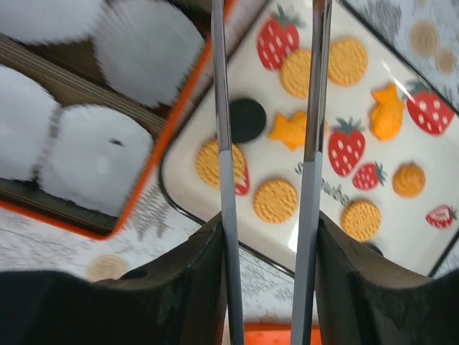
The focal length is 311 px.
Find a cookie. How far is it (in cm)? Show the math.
Location: (276, 200)
Opposite edges: (275, 178), (275, 223)
Apparent size = 223 - 178 = 45 px
Real size ~ 4.9 cm
Distance from the camera = focal length * real size / apparent size = 311 * 4.9 / 45 = 33.9 cm
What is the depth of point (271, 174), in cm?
33.3
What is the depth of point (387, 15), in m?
0.339
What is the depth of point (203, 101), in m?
0.306
